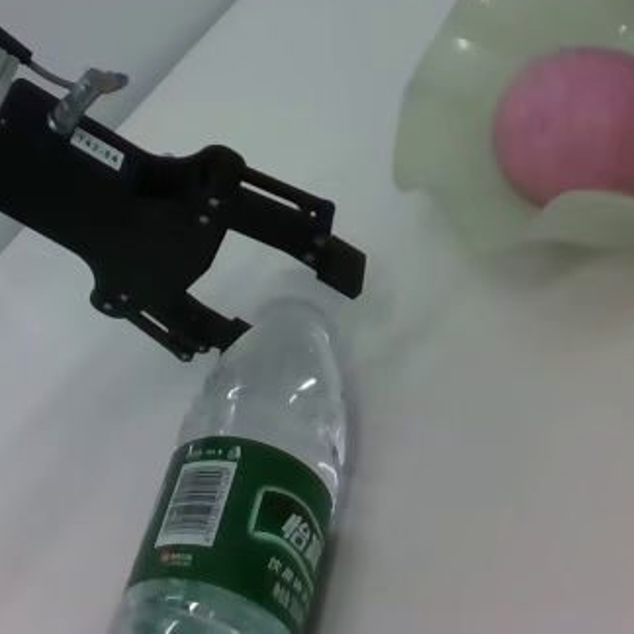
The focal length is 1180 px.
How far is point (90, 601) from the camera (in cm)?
48.3
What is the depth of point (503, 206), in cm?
43.0
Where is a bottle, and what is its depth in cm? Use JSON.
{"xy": [231, 556], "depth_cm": 36.5}
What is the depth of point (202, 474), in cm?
38.9
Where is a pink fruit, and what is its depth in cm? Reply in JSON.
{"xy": [588, 120], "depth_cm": 40.5}
